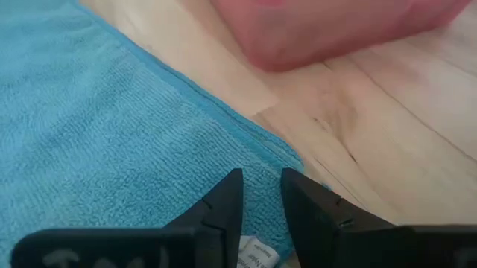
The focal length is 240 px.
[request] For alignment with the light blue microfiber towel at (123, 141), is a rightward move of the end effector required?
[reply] no
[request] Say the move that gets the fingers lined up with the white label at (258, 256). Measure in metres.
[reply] left: 0.003; down: 0.023
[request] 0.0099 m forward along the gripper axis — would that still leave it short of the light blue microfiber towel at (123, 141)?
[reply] yes
